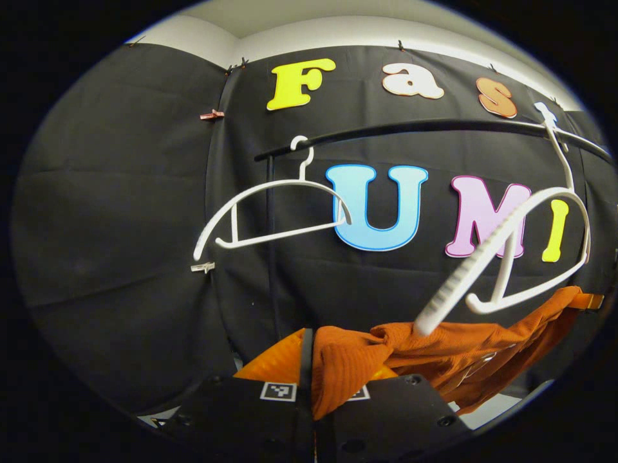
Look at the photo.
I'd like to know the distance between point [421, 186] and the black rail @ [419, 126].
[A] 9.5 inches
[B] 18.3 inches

[B] 18.3 inches

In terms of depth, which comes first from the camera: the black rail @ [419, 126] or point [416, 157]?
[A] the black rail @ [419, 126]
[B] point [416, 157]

[A] the black rail @ [419, 126]

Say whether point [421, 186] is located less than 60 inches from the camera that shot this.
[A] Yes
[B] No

[A] Yes

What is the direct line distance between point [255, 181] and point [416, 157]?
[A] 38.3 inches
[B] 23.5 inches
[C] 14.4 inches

[B] 23.5 inches

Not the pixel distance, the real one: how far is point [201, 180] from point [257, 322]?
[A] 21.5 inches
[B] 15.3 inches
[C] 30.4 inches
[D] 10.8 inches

[C] 30.4 inches

